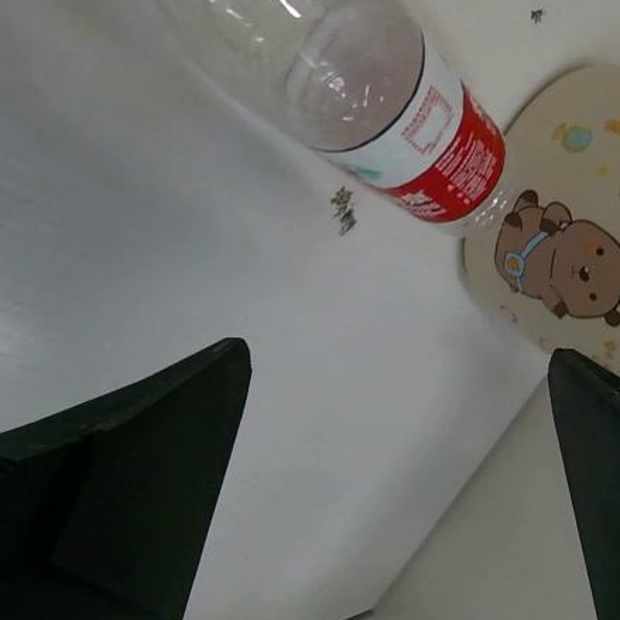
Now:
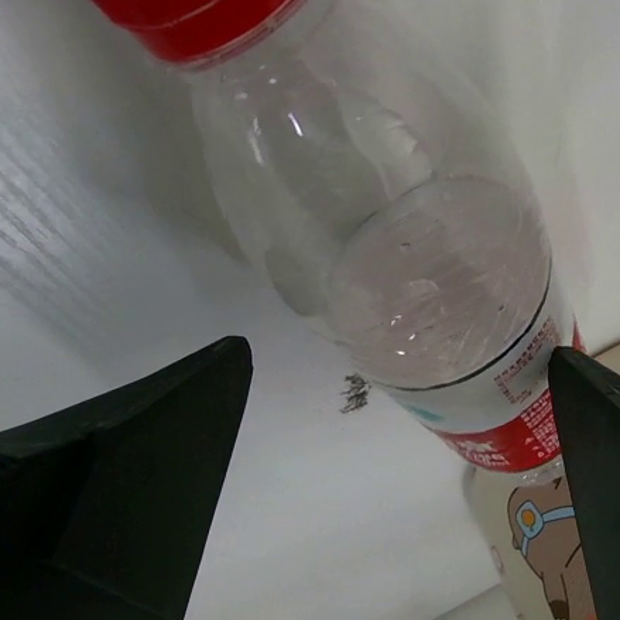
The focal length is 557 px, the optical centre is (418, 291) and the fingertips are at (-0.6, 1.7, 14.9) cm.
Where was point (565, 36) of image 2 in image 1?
out of view
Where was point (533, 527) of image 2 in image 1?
[518, 267]
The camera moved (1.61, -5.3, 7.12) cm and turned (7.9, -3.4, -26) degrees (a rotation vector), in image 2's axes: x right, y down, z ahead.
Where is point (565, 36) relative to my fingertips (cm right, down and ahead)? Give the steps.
Same point in image 1: out of view, so can't triangulate
Depth by eye ≈ 14.9 cm
Right of the camera = (x − centre x) × depth / focal length = (565 − 418) × 14.9 / 557 = 3.9 cm
Down from the camera = (y − centre y) × depth / focal length = (36 − 291) × 14.9 / 557 = -6.8 cm
Offset = (right, down, depth) − fingertips = (3.9, -6.8, 14.9) − (-0.6, 1.7, 14.9) = (4.5, -8.5, 0.0) cm
Between the fingers? no
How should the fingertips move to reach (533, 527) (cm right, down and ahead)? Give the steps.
Same point in image 1: (518, 267)
Lens distortion: small
With the camera's turn undone = (518, 267) rotated by (-7.9, 3.4, 26) degrees = (536, 396)
Parallax in y = 396 − 527 = -131 px
Pixels from centre = 396 − 291 = 105 px
Depth = (focal length × move down − pixels from centre × move ahead) / parallax = (557 × (-5.3) − 105 × 7.12) / (-131) = (-2952.1 − 747.6) / (-131) = -3699.7 / (-131) = 28.2 cm
Right of the camera = (x − centre x) × depth / focal length = (533 − 418) × 28.2 / 557 = 5.8 cm
Down from the camera = (y − centre y) × depth / focal length = (527 − 291) × 28.2 / 557 = 11.9 cm
Offset = (right, down, depth) − fingertips = (5.8, 11.9, 28.2) − (-0.6, 1.7, 14.9) = (6.4, 10.2, 13.3) cm
Between the fingers? no
